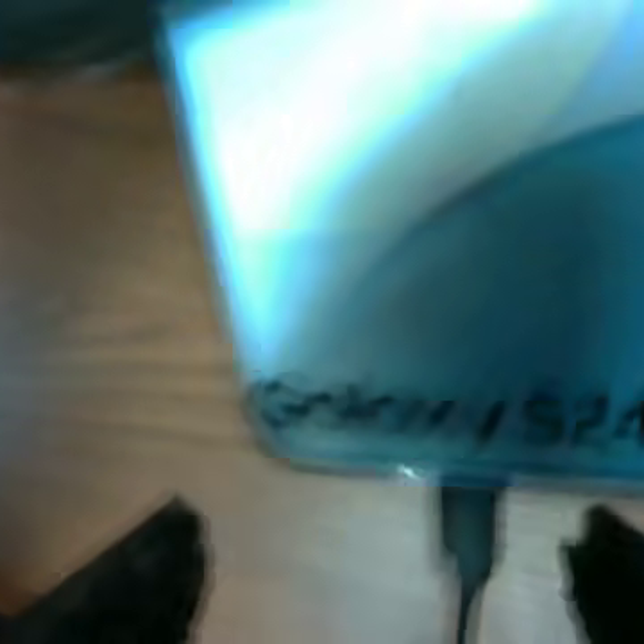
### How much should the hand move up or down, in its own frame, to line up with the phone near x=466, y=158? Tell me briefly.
Moving 2 inches up aligns it.

